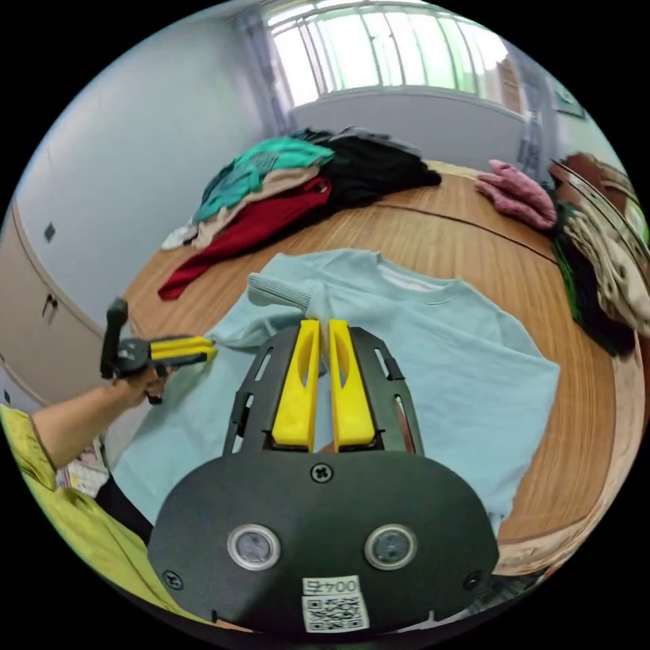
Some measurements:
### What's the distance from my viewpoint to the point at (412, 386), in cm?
About 28.1 centimeters.

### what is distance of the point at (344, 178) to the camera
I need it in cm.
Around 58.4 centimeters.

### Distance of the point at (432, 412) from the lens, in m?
The depth is 0.251 meters.

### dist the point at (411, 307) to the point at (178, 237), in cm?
My estimate is 140.9 centimeters.

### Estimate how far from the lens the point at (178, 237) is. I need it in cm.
The point at (178, 237) sits about 94.0 centimeters away.

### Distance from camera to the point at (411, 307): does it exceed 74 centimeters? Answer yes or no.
no

